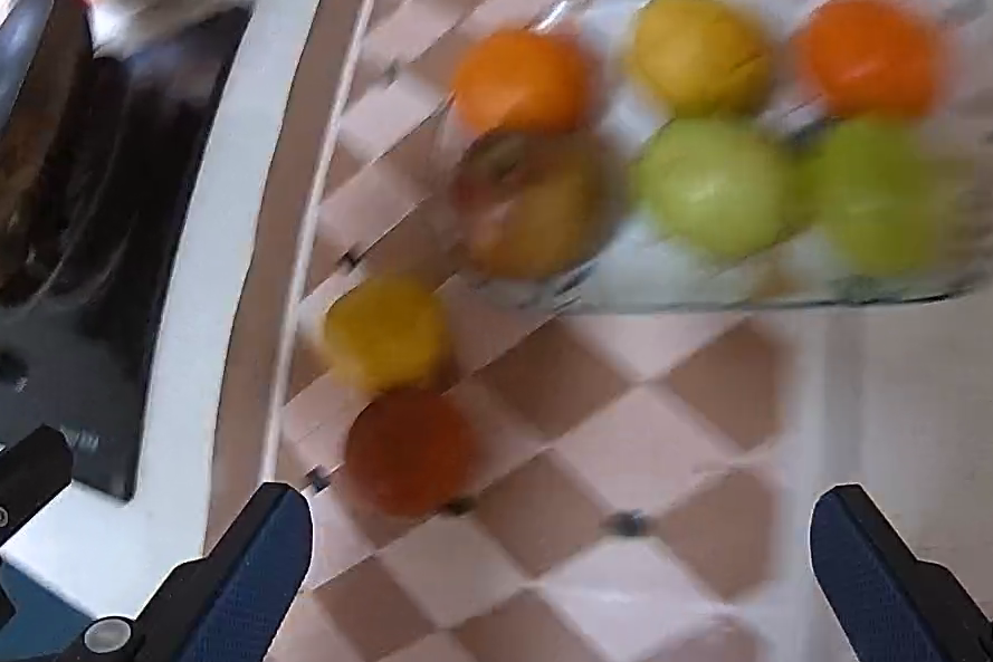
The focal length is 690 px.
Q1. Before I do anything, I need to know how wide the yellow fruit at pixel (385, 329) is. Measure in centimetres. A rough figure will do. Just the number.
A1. 6

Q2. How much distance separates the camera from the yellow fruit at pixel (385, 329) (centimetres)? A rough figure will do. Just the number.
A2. 29

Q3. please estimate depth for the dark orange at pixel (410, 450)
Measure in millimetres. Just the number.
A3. 267

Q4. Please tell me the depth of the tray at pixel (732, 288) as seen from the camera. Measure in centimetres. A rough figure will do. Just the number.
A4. 26

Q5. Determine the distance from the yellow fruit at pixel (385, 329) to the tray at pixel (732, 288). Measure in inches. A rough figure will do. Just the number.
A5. 6

